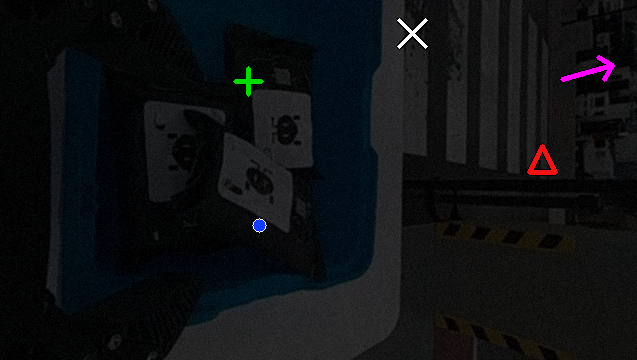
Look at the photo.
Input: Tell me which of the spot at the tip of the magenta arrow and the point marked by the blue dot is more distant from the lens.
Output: The spot at the tip of the magenta arrow, it's more distant.
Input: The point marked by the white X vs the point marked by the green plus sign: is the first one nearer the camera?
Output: Nope
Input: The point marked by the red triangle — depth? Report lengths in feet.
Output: It's roughly 16.4 feet from the lens.
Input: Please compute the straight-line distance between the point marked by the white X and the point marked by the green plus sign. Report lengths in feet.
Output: About 6.7 feet.
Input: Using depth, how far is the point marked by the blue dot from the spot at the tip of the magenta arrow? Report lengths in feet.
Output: Roughly 26.4 feet.
